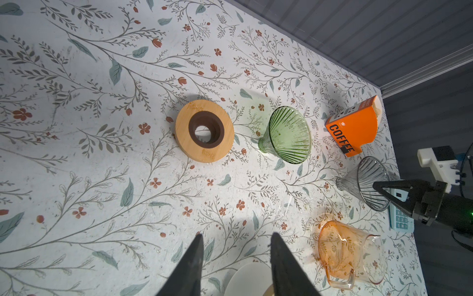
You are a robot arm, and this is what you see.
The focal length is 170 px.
After a vertical flip of this frame, where would the mug appear: left or right?
1) right
2) left
1
To push the mug toward the gripper, which side of it should your hand go on, right or left, as seen from the camera?
1) left
2) right
2
